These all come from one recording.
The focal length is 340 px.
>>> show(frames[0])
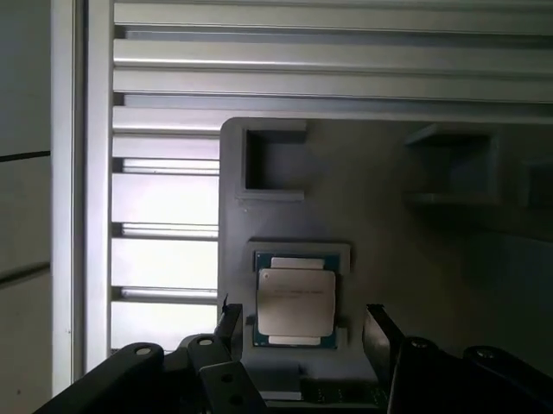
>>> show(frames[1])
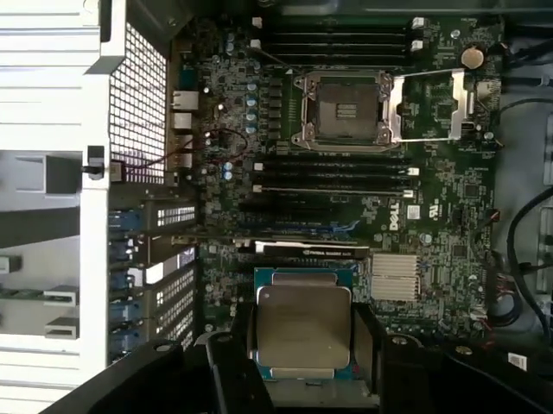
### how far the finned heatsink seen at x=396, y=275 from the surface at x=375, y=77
It comes to 7.5 in.

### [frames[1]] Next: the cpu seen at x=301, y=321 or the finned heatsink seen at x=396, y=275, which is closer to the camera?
It looks like the cpu is nearer.

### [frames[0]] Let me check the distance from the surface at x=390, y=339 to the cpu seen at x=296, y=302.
3.0 in or so.

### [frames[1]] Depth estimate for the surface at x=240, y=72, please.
Estimated at 13.1 in.

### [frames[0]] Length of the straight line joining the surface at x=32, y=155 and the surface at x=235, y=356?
It's about 48.0 in.

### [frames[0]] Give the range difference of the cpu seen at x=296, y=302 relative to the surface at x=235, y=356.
Approximately 2.7 in.

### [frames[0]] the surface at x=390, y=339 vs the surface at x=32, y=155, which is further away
I think the surface at x=32, y=155.

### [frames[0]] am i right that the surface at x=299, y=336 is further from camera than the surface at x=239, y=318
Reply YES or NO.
YES

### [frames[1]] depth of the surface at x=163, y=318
It's 10.4 in away.

